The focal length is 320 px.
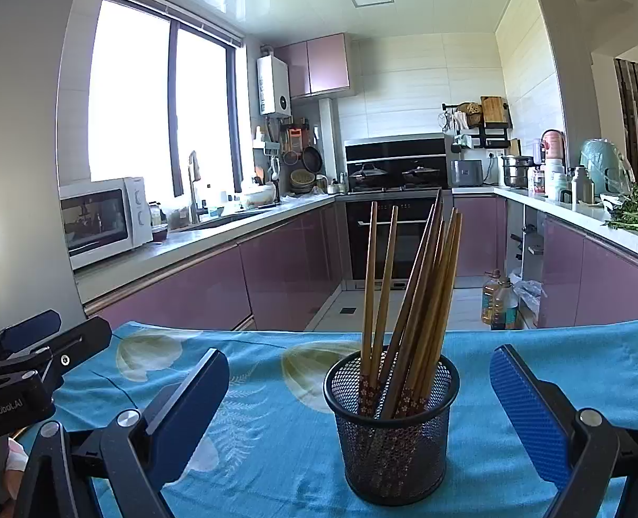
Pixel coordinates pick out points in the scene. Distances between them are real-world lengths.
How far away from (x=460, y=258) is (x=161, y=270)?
6.926 feet

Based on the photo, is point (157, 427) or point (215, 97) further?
point (215, 97)

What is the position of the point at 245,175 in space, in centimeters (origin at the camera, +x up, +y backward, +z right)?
(65.6, -245.9, -59.2)

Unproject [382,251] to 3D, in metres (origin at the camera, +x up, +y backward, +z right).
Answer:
(0.058, -2.503, 0.494)

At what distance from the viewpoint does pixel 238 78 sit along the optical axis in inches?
89.44

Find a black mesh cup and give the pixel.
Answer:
(393, 435)

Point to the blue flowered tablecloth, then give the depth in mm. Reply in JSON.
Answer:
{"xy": [593, 372], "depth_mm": 246}

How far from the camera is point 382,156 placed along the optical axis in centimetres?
266.3

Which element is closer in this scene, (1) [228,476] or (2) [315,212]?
(1) [228,476]

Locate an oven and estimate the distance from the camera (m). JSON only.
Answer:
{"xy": [405, 241], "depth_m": 2.403}

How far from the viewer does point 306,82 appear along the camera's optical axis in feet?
8.473

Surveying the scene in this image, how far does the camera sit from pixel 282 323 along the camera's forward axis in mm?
1611

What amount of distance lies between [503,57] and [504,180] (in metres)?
1.332

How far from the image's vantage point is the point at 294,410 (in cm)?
31.1

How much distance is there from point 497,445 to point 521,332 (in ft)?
0.617

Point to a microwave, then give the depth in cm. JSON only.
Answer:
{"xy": [103, 219], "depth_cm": 85.4}

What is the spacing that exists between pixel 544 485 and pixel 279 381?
11.95 inches

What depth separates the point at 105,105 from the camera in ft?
4.013

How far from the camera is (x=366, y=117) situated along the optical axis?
9.067ft

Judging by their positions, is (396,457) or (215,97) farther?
(215,97)

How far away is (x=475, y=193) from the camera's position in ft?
6.890
